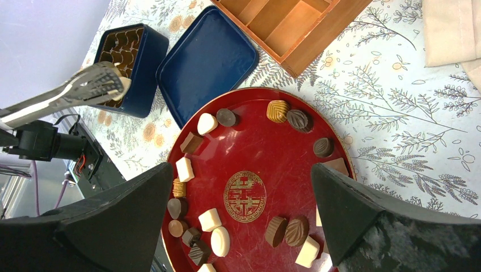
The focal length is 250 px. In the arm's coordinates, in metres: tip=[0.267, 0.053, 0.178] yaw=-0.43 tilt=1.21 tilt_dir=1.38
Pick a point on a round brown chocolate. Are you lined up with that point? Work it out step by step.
Round brown chocolate: at (177, 226)
Going straight down, the gripper lands at: (321, 186)
Gap right in the image ≈ -0.218 m
Gap up in the image ≈ -0.052 m
Image right, in the arm's axes = (cos(yaw), sin(yaw)) = (cos(-0.43), sin(-0.43)) = (0.909, -0.417)
Image up, in the arm's axes = (-sin(yaw), cos(yaw)) = (0.417, 0.909)
Move = gap right * image right + gap up * image up = -0.218 * (0.909, -0.417) + (-0.052) * (0.417, 0.909) = (-0.220, 0.044) m
Target = tip + move = (0.267, 0.053) + (-0.220, 0.044) = (0.047, 0.097) m
Distance to move = sqrt((-0.220)^2 + 0.044^2) = 0.224 m
Lined up (within 0.02 m)? 0.224 >= 0.02, so no
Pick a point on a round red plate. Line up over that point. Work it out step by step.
Round red plate: at (261, 147)
Going straight down, the gripper lands at: (321, 186)
Gap right in the image ≈ -0.079 m
Gap up in the image ≈ 0.056 m
Image right, in the arm's axes = (cos(yaw), sin(yaw)) = (cos(-0.43), sin(-0.43)) = (0.909, -0.417)
Image up, in the arm's axes = (-sin(yaw), cos(yaw)) = (0.417, 0.909)
Move = gap right * image right + gap up * image up = -0.079 * (0.909, -0.417) + 0.056 * (0.417, 0.909) = (-0.048, 0.084) m
Target = tip + move = (0.267, 0.053) + (-0.048, 0.084) = (0.219, 0.137) m
Distance to move = sqrt((-0.048)^2 + 0.084^2) = 0.097 m
Lined up to begin with (within 0.02 m)? 0.097 >= 0.02, so no
